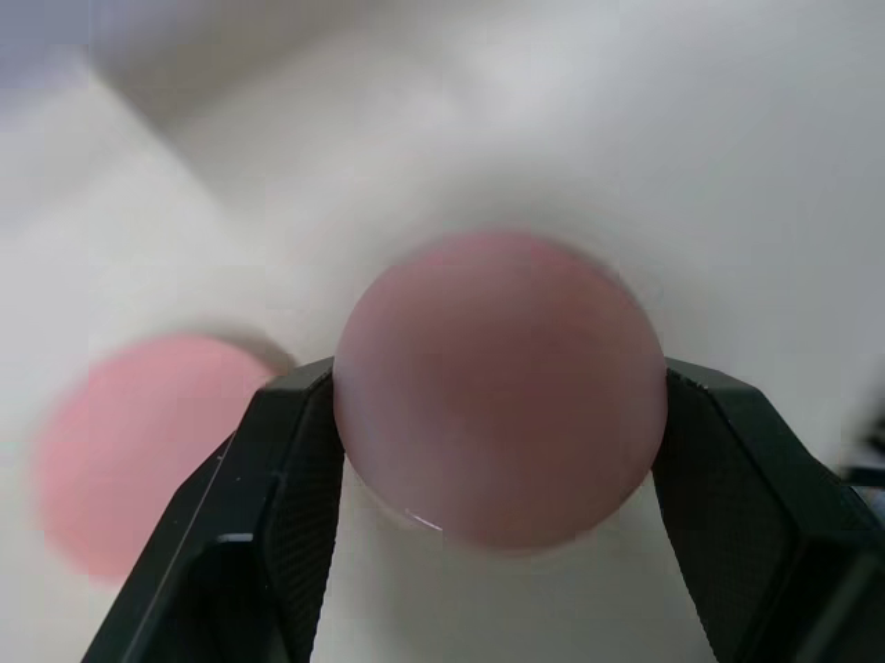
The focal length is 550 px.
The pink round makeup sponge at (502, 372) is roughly 0.05 m across.
